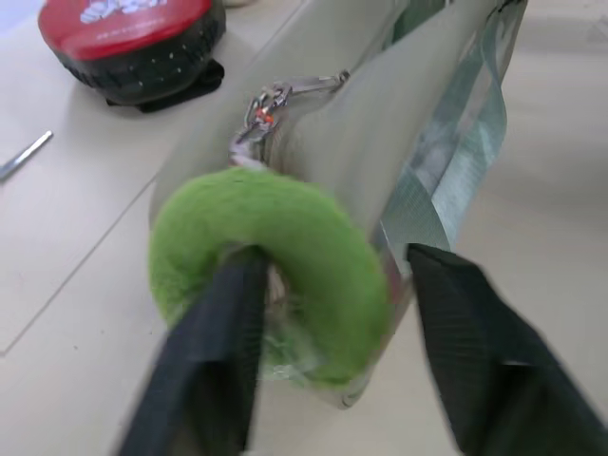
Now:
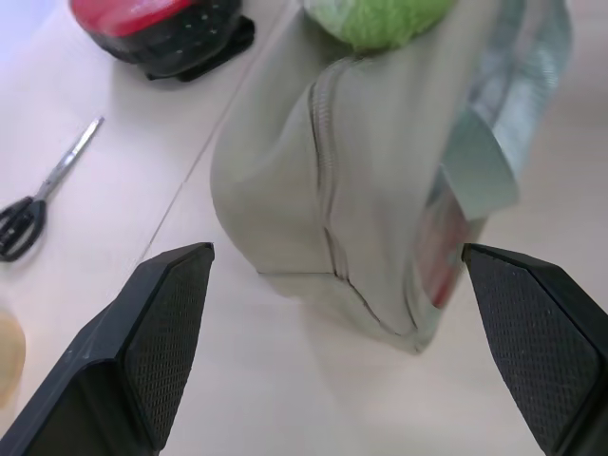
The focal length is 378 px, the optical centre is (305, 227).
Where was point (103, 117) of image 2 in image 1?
[53, 133]
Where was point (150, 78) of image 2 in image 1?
[109, 104]
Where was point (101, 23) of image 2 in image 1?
[65, 44]
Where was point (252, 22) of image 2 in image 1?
[222, 67]
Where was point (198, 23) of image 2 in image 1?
[164, 60]
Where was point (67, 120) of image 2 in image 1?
[13, 132]
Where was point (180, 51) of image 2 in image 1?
[141, 83]
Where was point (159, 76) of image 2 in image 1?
[118, 103]
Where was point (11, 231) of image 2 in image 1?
out of view
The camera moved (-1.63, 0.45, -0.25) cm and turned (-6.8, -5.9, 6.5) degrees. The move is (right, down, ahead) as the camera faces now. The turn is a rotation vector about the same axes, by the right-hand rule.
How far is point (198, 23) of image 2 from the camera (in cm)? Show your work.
Match in image 1: (164, 60)
Lens distortion: small
Corrected for the turn = (164, 60) rotated by (6.8, 5.9, -6.5) degrees = (179, 26)
Parallax in x = 179 - 198 = -19 px
Pixels from centre = 179 - 305 = -126 px
Depth = (focal length · move right - pixels from centre · move ahead) / parallax = (378 · (-1.63) - (-126) · (-0.25)) / (-19) = (-616.14 - 31.5) / (-19) = -647.64 / (-19) = 34.1 cm
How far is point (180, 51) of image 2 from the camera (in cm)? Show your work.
Match in image 1: (141, 83)
Lens distortion: small
Corrected for the turn = (141, 83) rotated by (6.8, 5.9, -6.5) degrees = (161, 54)
Parallax in x = 161 - 180 = -19 px
Pixels from centre = 161 - 305 = -144 px
Depth = (focal length · move right - pixels from centre · move ahead) / parallax = (378 · (-1.63) - (-144) · (-0.25)) / (-19) = (-616.14 - 36) / (-19) = -652.14 / (-19) = 34.3 cm
